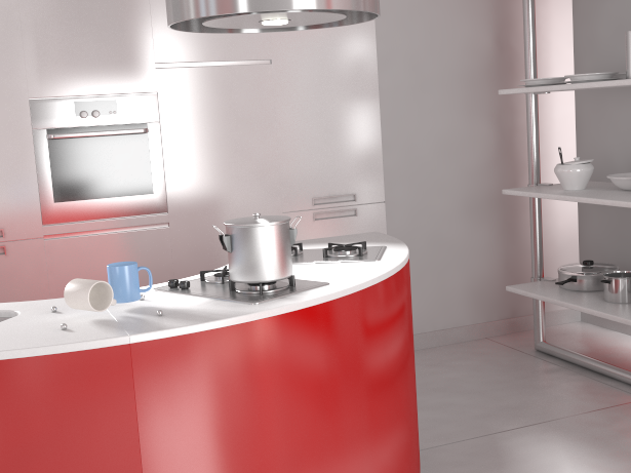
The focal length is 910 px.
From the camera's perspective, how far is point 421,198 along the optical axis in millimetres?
5098

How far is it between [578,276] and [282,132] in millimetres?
1677

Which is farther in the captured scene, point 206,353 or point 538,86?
point 538,86

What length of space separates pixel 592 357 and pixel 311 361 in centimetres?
255

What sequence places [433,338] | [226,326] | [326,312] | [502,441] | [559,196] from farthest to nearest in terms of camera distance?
[433,338]
[559,196]
[502,441]
[326,312]
[226,326]

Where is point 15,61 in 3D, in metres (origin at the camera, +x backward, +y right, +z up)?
(-4.27, -1.38, 0.81)

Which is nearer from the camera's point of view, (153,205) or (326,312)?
(326,312)

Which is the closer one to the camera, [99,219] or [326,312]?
[326,312]

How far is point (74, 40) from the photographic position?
14.3 feet

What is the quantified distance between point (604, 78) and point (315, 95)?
59.5 inches

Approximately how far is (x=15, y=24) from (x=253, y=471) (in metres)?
2.76

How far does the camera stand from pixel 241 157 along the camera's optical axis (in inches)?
185

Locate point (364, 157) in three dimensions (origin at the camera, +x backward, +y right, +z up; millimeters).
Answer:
(-4947, 269, 430)

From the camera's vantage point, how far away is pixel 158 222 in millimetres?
4578

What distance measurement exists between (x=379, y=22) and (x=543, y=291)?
1.69 meters

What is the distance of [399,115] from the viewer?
500 cm

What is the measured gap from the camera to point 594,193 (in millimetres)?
4185

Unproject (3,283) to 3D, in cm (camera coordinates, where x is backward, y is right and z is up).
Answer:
(-435, -146, -22)

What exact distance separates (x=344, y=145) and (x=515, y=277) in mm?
1362

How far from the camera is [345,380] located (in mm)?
2553

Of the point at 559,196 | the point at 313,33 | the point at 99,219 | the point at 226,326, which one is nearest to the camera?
the point at 226,326

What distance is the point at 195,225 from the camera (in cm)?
465

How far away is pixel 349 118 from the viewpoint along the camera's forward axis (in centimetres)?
489
